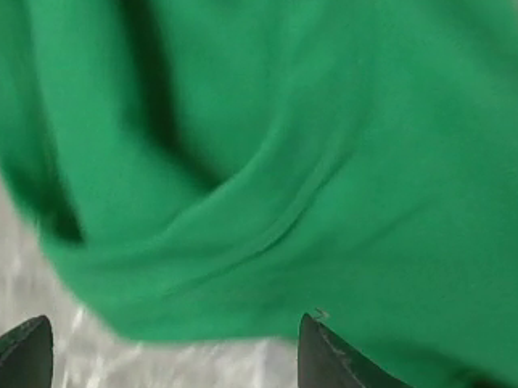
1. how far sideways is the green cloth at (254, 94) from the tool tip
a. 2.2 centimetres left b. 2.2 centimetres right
b
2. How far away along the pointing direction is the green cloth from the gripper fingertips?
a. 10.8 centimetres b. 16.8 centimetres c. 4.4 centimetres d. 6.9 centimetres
d
